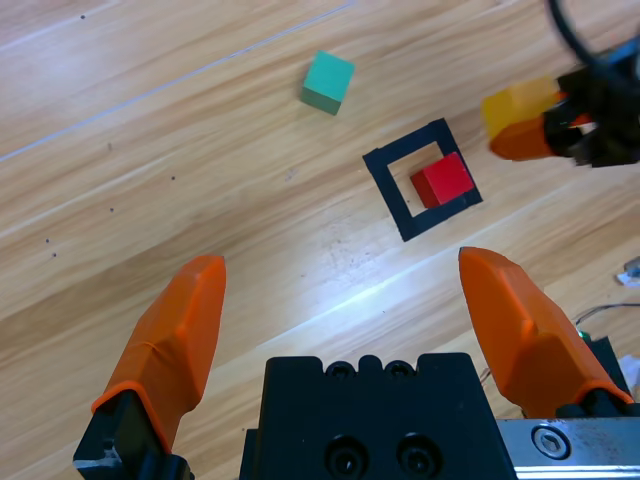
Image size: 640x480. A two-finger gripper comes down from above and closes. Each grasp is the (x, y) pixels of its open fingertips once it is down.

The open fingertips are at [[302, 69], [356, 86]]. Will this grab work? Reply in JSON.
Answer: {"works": true}

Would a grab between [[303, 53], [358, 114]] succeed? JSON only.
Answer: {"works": true}

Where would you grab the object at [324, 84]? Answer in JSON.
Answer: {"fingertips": [[298, 76], [353, 100]]}

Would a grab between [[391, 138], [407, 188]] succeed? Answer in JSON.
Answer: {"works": false, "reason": "slips"}

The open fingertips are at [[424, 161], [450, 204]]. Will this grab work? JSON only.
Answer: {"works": true}

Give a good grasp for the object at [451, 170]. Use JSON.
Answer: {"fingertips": [[422, 156], [452, 209]]}

